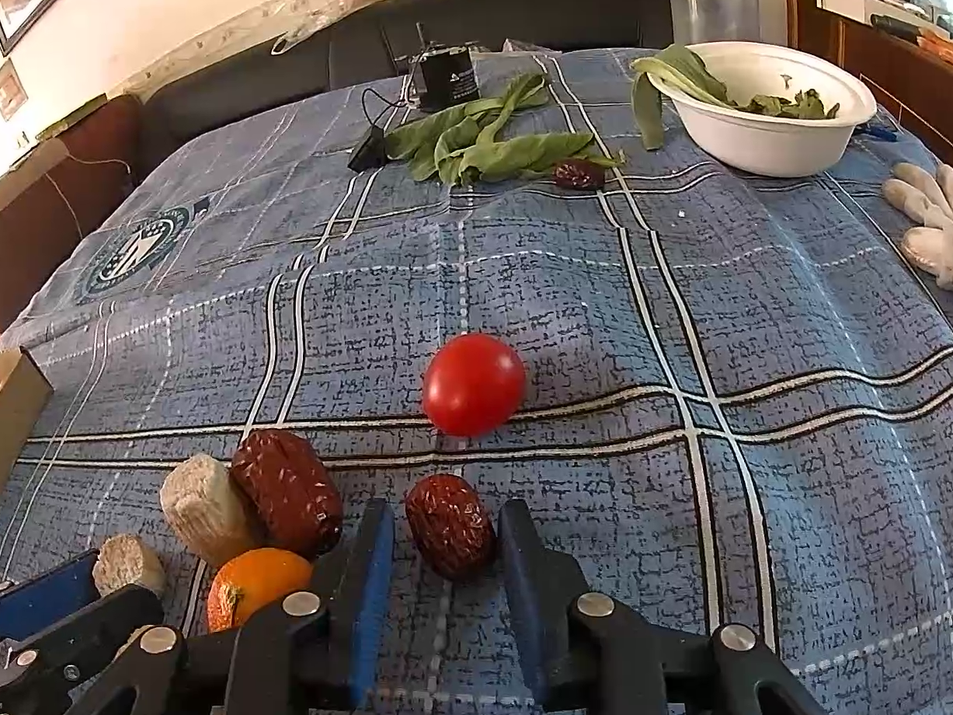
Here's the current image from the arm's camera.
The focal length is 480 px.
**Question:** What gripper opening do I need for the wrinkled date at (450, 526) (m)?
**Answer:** 0.02

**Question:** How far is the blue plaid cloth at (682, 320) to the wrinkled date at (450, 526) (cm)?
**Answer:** 11

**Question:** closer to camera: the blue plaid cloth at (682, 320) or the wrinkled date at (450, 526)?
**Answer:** wrinkled date

